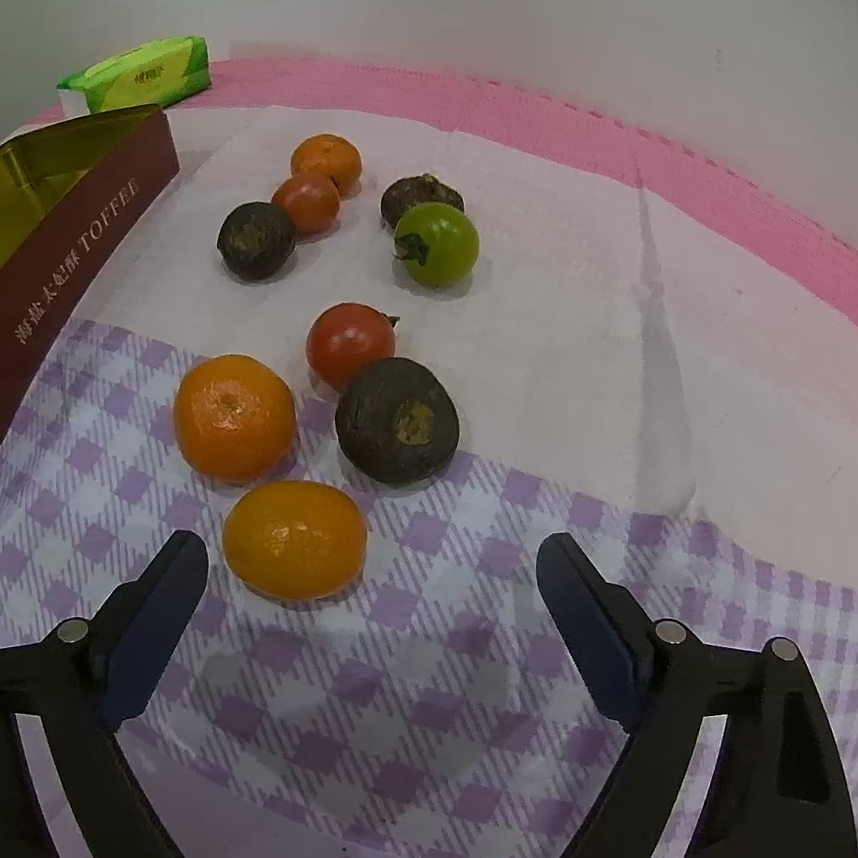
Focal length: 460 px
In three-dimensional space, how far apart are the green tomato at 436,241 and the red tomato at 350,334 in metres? 0.060
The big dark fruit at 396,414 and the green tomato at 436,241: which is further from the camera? green tomato
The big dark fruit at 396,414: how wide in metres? 0.038
